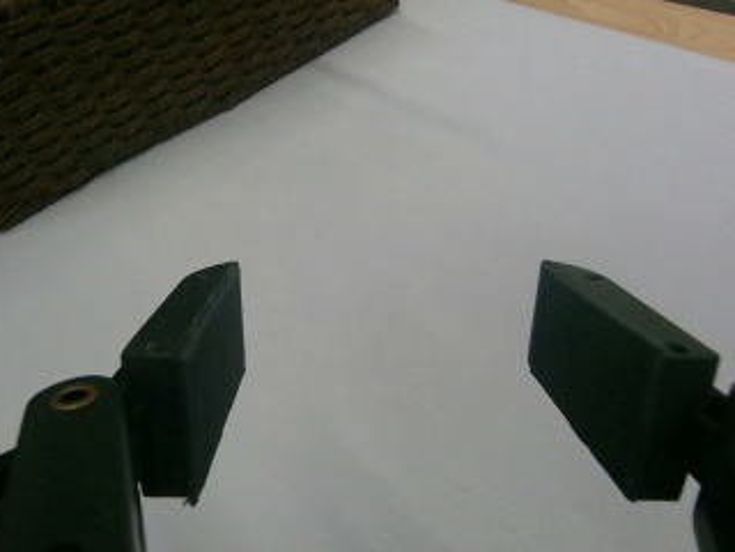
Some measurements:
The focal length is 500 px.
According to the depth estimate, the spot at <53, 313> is 28 cm from the camera.
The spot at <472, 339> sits 24 cm from the camera.
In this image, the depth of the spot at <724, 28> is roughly 39 cm.
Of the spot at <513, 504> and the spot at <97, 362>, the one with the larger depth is the spot at <97, 362>.
